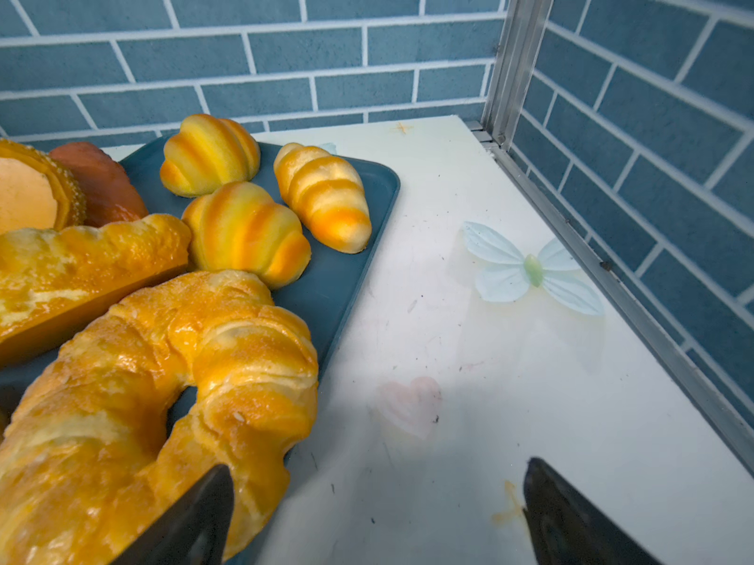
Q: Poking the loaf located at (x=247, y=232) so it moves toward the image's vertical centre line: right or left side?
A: left
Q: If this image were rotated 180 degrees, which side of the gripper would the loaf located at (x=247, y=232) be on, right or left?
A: right
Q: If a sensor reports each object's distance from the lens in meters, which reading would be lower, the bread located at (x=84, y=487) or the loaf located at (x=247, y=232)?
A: the bread
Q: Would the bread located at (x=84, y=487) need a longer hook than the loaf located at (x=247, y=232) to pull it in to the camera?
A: no
